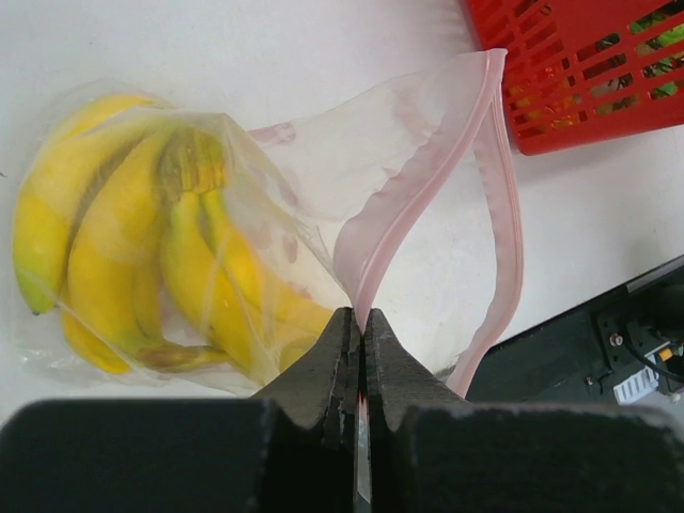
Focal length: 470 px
Looking through the camera, the spot at x=25, y=64 is about 35.4 cm away.
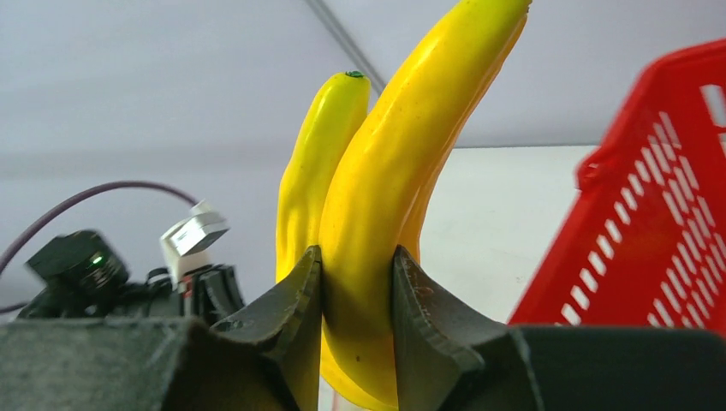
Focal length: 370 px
Looking through the camera, the spot at x=175, y=247 is about 35.7 cm away.
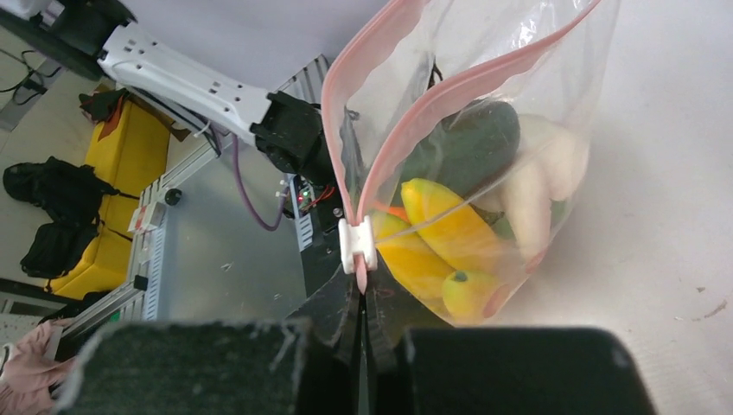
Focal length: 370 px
Looking through the camera, the spot at x=260, y=34 is about 71.6 cm away.
